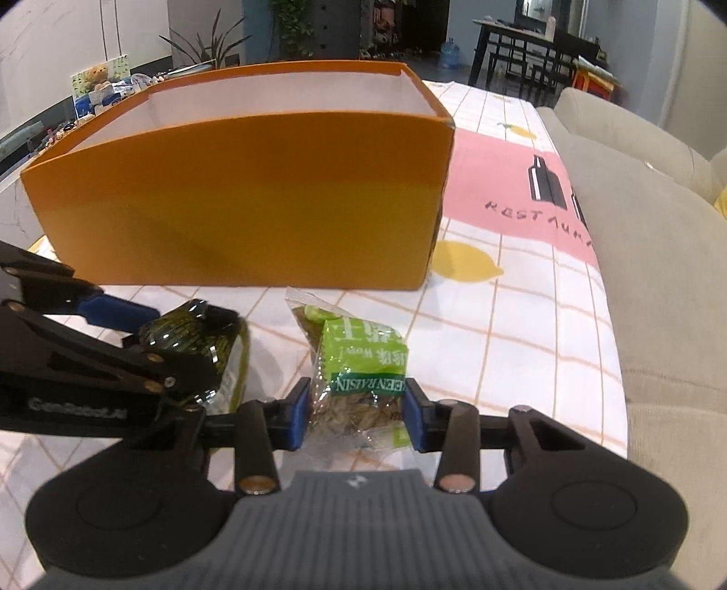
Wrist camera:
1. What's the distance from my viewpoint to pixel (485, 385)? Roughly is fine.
The camera is 0.17m from pixel (485, 385).
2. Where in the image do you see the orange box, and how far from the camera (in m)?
(236, 194), 0.16m
